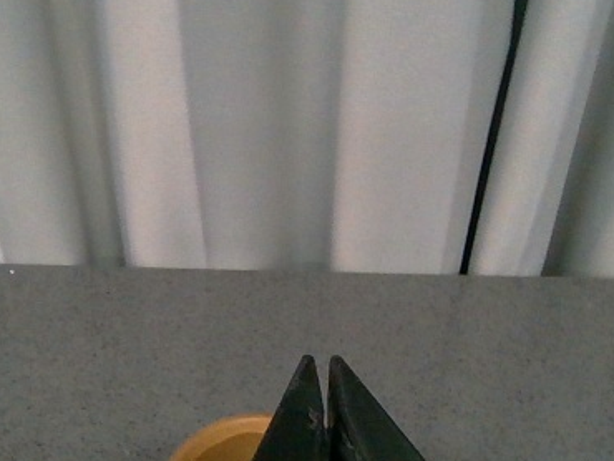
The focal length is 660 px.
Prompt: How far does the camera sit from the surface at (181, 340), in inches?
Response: 20.6

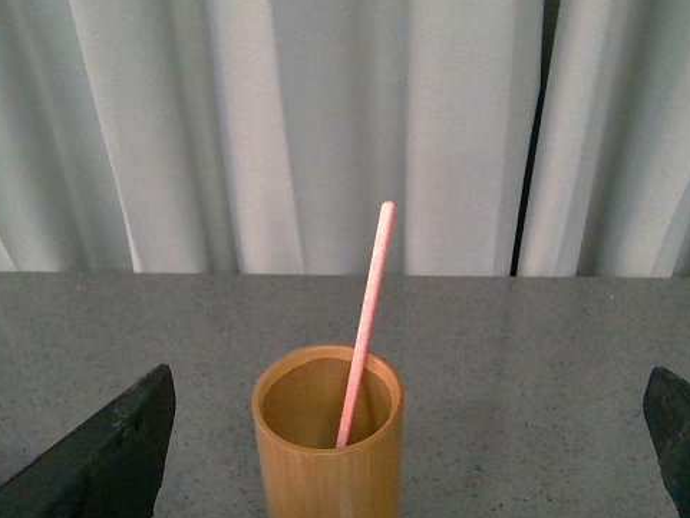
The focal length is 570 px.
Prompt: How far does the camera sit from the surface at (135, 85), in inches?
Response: 21.6

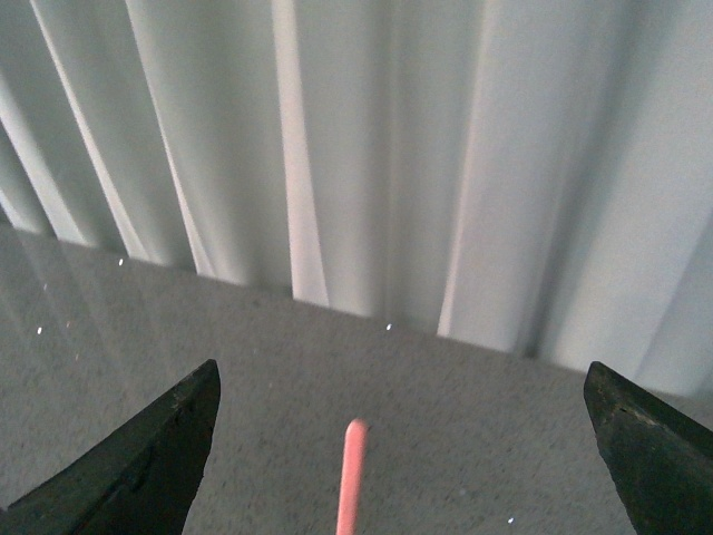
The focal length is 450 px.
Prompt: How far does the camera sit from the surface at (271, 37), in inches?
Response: 16.6

